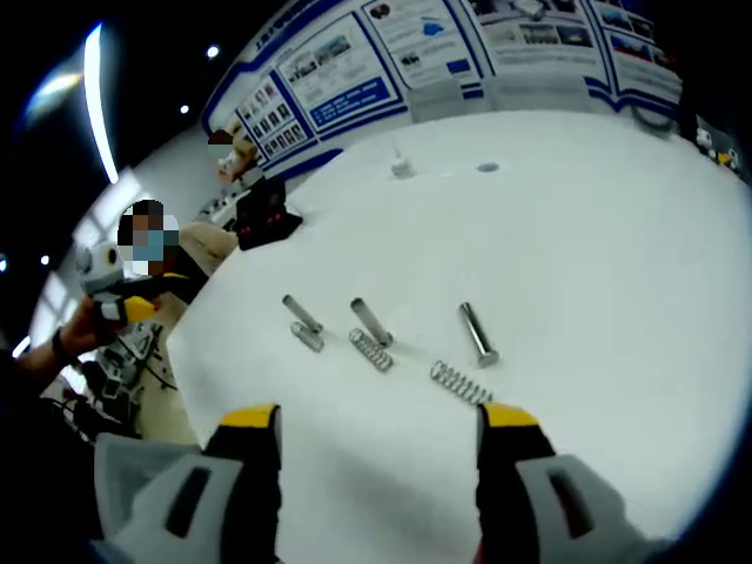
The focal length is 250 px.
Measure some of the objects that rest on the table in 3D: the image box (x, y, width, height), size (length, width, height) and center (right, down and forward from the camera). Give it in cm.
- metal pin: [459, 302, 40, 66], [5.9, 1.5, 1.5], [8.1, 4.0, 18.2] cm
- metal pin: [350, 297, 44, 51], [1.4, 1.3, 5.7], [-0.2, 3.6, 20.7] cm

